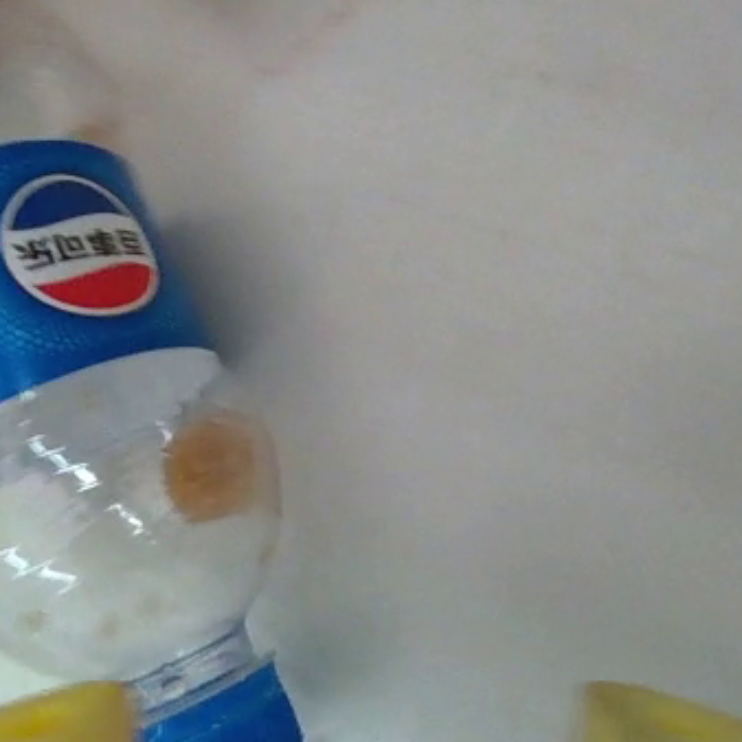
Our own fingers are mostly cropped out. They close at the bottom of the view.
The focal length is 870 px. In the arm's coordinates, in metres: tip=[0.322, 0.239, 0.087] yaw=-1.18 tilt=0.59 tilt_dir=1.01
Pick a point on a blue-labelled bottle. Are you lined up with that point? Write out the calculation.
Blue-labelled bottle: pixel (97, 462)
Going straight down, the gripper lands at: (497, 597)
Error right in the picture ≈ -0.054 m
Error up in the picture ≈ 0.027 m
Picture right, in the arm's axes = (cos(yaw), sin(yaw)) = (cos(-1.18), sin(-1.18)) = (0.381, -0.925)
Picture up, in the arm's axes = (-sin(yaw), cos(yaw)) = (0.925, 0.381)
Move = error right * picture right + error up * picture up = -0.054 * (0.381, -0.925) + 0.027 * (0.925, 0.381) = (0.004, 0.060) m
Goal = tip + move = (0.322, 0.239) + (0.004, 0.060) = (0.326, 0.299) m
Length of the move = sqrt(0.004^2 + 0.060^2) = 0.060 m
Lined up (within 0.02 m)? 0.060 >= 0.02, so no
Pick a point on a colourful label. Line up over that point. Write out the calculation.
Colourful label: pixel (5, 273)
Going straight down, the gripper lands at: (497, 597)
Error right in the picture ≈ -0.068 m
Error up in the picture ≈ 0.056 m
Picture right, in the arm's axes = (cos(yaw), sin(yaw)) = (cos(-1.18), sin(-1.18)) = (0.381, -0.925)
Picture up, in the arm's axes = (-sin(yaw), cos(yaw)) = (0.925, 0.381)
Move = error right * picture right + error up * picture up = -0.068 * (0.381, -0.925) + 0.056 * (0.925, 0.381) = (0.026, 0.084) m
Goal = tip + move = (0.322, 0.239) + (0.026, 0.084) = (0.348, 0.323) m
Length of the move = sqrt(0.026^2 + 0.084^2) = 0.088 m
Lined up before moving (within 0.02 m)? 0.088 >= 0.02, so no
